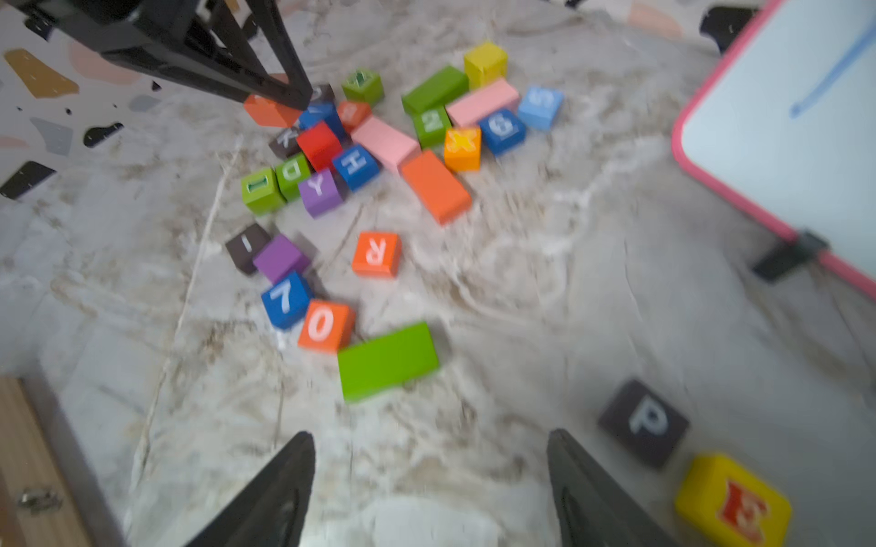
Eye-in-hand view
In this photo, which edge of the blue cube at x=539, y=105 faces toward the block at x=381, y=363: left or right?
left

Discarding the one that sits higher in the picture, which of the block at x=381, y=363 or the yellow cube at x=488, y=58 is kept?
the block

If a tracker's offset is estimated x minus true x (rightward positive), and it put the estimate on the block at x=381, y=363 when the truth was the blue cube at x=539, y=105, is the offset positive or negative?
negative

If the items were numbered upward starting from the bottom of the picture, which of the yellow cube at x=488, y=58 or the block at x=381, y=363 gets the smaller number?
the block

With equal real widths, which would appear narrower in the image: the yellow cube at x=488, y=58 or the block at x=381, y=363?
the yellow cube

